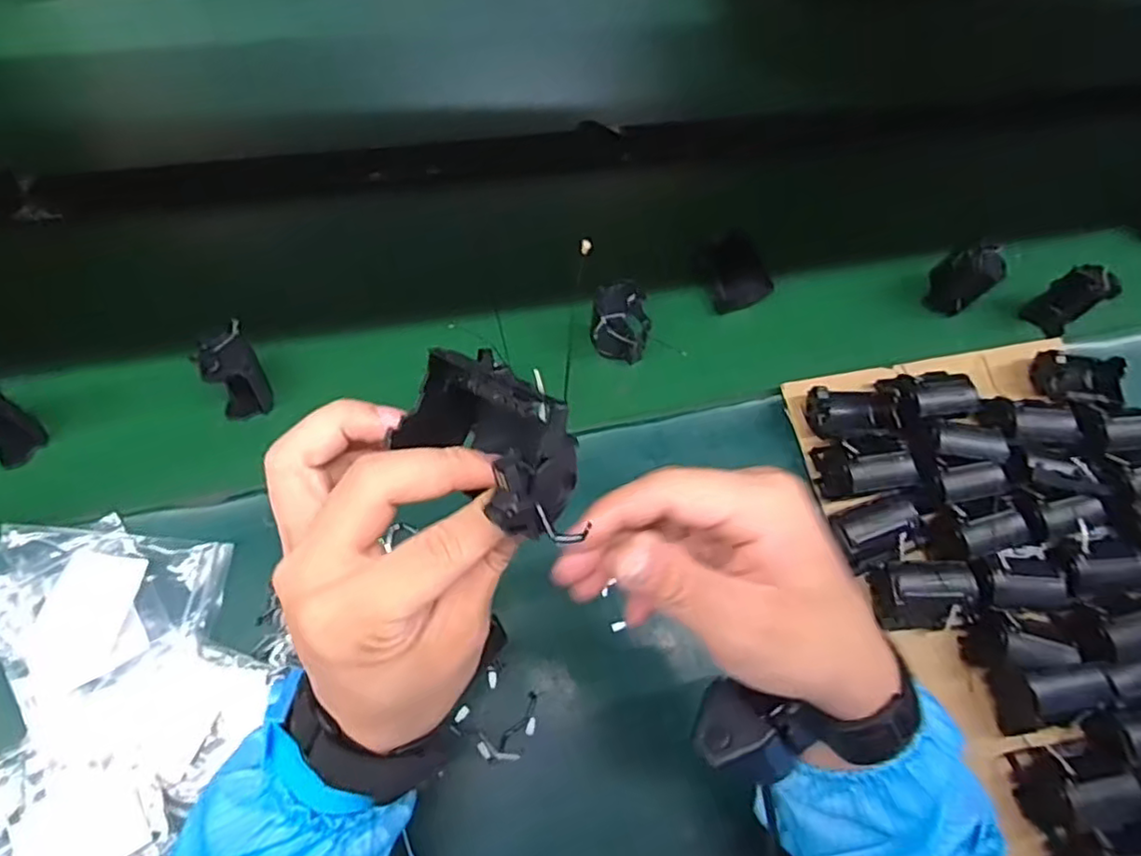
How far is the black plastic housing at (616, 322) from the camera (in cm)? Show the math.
Edge pixels: (628, 281), (628, 364)
Physical size ~ 7.3 cm
Size in pixels = 364 - 281 = 83 px
Focal length ~ 650 px
Distance = focal length * physical size / size in pixels = 650 * 7.3 / 83 = 57.2 cm
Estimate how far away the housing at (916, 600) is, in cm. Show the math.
Edge pixels: (871, 597), (981, 595)
Physical size ~ 8.4 cm
Size in pixels = sqrt((981 - 871)**2 + (597 - 595)**2) = 110 px
Distance = focal length * physical size / size in pixels = 650 * 8.4 / 110 = 49.6 cm
